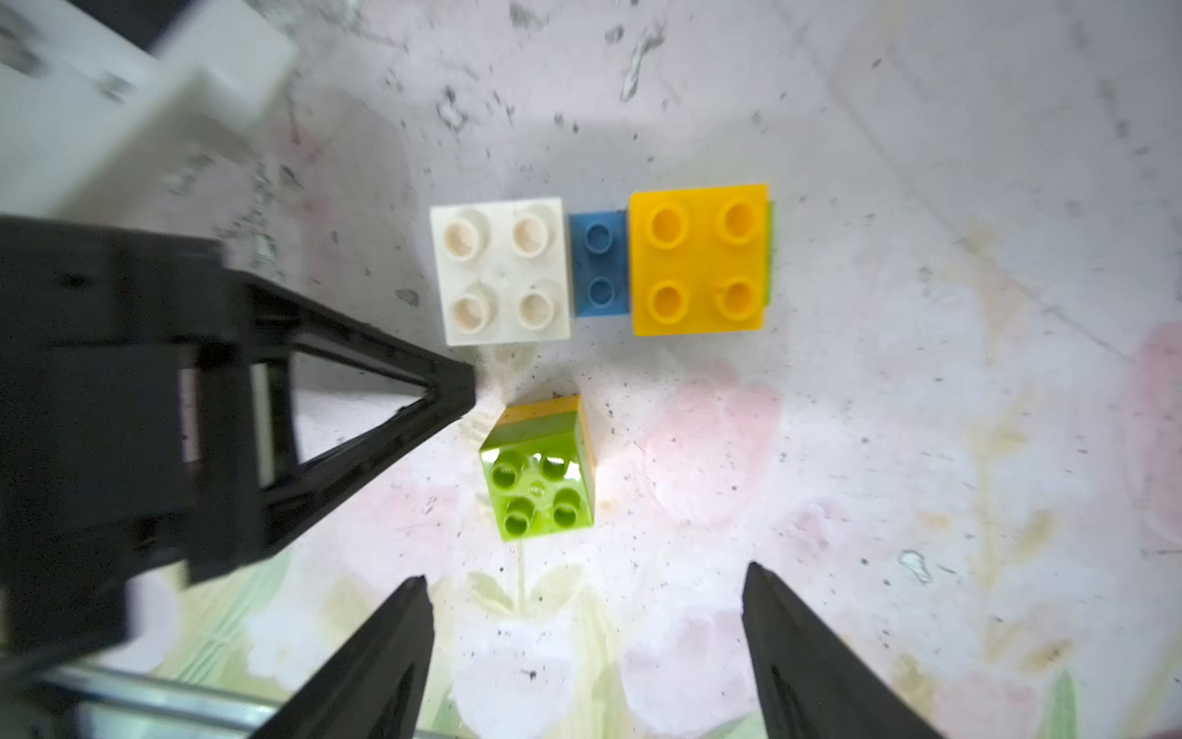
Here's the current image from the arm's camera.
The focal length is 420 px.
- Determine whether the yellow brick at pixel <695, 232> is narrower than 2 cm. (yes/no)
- No.
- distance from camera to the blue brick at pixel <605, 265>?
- Estimated at 11.5 cm.
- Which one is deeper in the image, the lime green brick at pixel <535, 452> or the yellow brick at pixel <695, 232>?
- That's the lime green brick.
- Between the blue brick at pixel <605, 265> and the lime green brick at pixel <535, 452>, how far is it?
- About 5.8 cm, straight-line.
